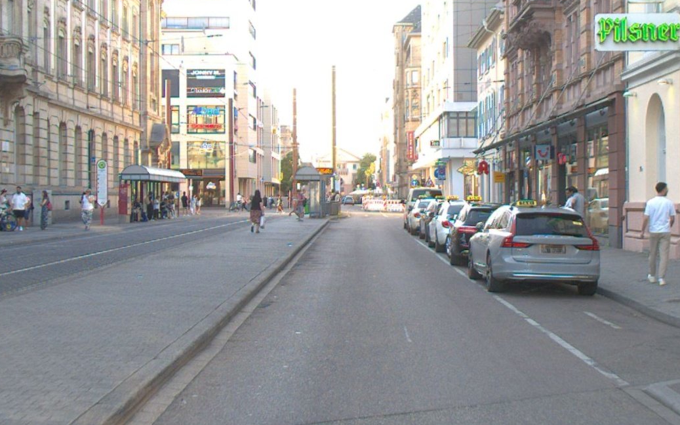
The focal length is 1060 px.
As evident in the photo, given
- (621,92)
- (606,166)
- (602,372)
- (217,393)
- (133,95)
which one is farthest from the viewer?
(133,95)

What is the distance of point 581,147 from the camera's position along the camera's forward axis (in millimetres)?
33384

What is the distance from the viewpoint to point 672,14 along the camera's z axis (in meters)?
23.4

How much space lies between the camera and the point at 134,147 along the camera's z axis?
80.0 meters

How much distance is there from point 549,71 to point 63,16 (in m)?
32.1

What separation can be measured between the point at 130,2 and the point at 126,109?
308 inches

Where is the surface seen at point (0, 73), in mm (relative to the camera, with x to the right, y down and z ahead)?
(-14043, -5512, 44198)

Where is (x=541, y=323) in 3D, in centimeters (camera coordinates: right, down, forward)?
(262, 137, 1367)

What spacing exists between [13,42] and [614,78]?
2678 cm

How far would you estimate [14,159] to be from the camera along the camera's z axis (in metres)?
49.3

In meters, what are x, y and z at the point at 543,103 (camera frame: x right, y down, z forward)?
(8.06, -4.11, 41.60)

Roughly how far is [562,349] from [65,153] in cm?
5409

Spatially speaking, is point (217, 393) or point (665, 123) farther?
point (665, 123)

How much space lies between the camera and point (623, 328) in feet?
43.6

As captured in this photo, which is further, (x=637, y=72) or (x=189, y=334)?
(x=637, y=72)

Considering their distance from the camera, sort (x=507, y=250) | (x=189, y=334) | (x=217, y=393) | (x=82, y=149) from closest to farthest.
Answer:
(x=217, y=393) < (x=189, y=334) < (x=507, y=250) < (x=82, y=149)

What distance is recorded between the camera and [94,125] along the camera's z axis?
223 feet

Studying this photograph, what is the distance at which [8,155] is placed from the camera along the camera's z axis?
159 feet

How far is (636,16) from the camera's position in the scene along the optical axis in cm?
2343

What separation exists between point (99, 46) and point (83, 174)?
30.3ft

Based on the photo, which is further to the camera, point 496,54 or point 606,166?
point 496,54

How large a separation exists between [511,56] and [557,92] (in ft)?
39.7

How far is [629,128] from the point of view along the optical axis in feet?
92.8
